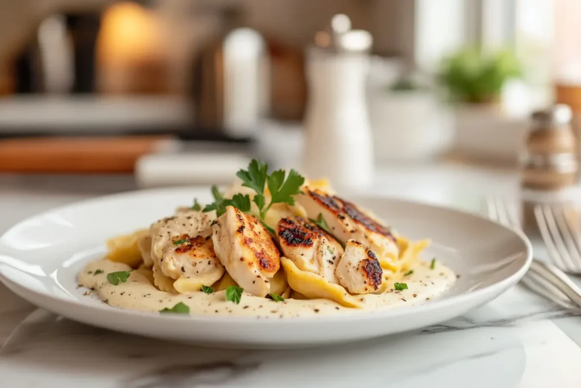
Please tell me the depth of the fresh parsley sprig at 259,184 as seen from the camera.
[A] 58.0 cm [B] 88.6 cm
[A] 58.0 cm
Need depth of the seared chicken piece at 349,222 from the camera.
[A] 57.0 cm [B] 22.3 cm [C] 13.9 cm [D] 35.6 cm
[A] 57.0 cm
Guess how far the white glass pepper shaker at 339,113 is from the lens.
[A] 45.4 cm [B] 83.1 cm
[B] 83.1 cm
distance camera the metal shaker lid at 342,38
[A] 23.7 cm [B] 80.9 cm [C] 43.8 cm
[B] 80.9 cm
